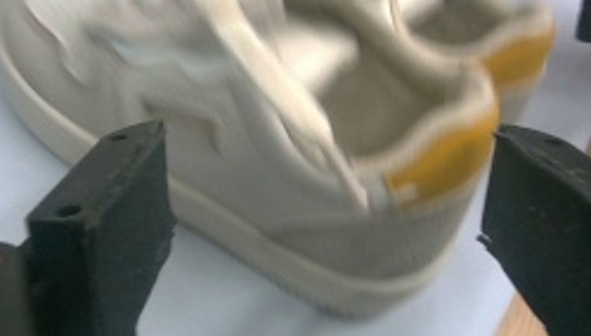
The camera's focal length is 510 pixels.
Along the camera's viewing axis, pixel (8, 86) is 0.16 m out.
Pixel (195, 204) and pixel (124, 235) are 0.07 m apart.
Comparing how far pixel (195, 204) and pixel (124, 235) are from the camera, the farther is pixel (195, 204).
